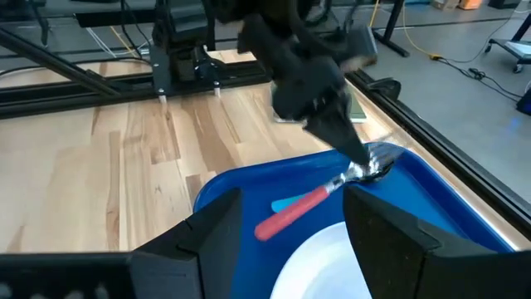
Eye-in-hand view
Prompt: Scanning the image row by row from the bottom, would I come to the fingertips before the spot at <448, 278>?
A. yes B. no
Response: B

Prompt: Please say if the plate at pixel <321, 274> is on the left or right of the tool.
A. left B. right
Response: B

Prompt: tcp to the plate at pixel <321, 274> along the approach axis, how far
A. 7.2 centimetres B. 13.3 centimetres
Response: B

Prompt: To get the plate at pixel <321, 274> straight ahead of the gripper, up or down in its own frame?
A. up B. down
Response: B

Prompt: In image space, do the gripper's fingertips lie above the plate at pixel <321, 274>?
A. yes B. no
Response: A

